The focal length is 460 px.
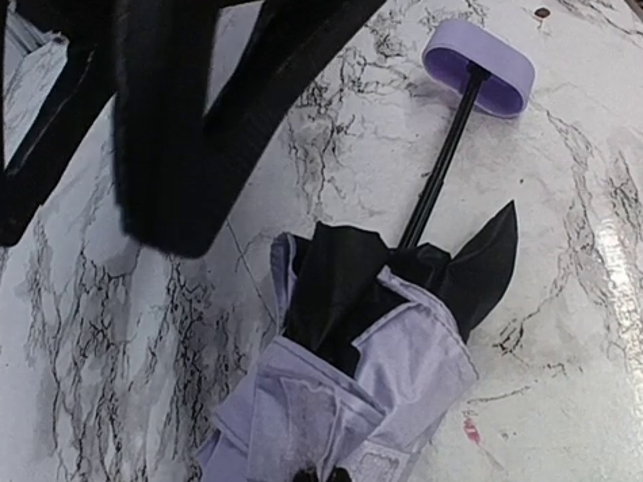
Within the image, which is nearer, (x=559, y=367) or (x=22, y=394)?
(x=559, y=367)

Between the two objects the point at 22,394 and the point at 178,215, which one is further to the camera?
the point at 22,394

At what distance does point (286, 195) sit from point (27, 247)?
20.9cm

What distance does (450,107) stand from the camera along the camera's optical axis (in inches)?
8.58

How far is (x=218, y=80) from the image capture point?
11.90 inches

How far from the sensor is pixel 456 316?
0.408 ft

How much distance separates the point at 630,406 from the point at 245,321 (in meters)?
0.156

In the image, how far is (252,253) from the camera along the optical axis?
0.212 meters

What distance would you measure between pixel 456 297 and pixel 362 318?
0.030 meters

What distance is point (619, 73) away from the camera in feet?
0.638

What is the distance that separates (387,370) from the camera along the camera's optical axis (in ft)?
0.349

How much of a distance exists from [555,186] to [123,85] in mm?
177

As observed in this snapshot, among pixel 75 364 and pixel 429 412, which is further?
pixel 75 364

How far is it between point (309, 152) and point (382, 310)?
136 millimetres

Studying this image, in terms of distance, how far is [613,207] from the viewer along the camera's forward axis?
162 millimetres

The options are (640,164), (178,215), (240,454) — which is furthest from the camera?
(640,164)

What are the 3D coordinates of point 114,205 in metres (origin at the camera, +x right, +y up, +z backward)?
(-0.132, 0.023, -0.270)

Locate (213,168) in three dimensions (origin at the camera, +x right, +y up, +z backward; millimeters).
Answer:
(-16, 10, -64)

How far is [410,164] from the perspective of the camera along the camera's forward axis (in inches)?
8.19

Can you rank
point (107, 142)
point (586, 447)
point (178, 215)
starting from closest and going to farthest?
point (178, 215)
point (586, 447)
point (107, 142)

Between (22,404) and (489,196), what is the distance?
271mm

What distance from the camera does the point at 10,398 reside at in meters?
0.220

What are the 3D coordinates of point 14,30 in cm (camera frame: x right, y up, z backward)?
(-50.2, 34.8, -58.0)
